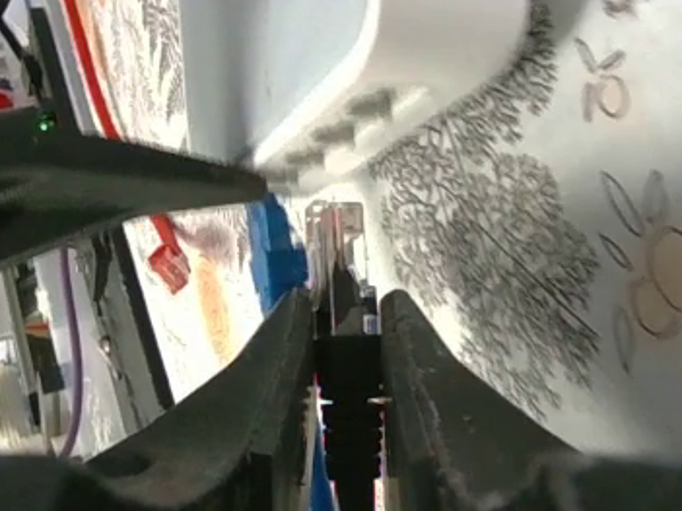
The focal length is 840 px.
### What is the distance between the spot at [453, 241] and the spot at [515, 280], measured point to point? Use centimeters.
1.8 cm

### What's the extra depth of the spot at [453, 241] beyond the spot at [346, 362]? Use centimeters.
2.1 cm

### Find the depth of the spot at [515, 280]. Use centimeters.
14.0 cm

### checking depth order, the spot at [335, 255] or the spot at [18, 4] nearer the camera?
the spot at [335, 255]

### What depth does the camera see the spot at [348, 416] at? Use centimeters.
13.4 cm

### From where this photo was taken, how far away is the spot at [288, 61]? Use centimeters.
12.7 cm

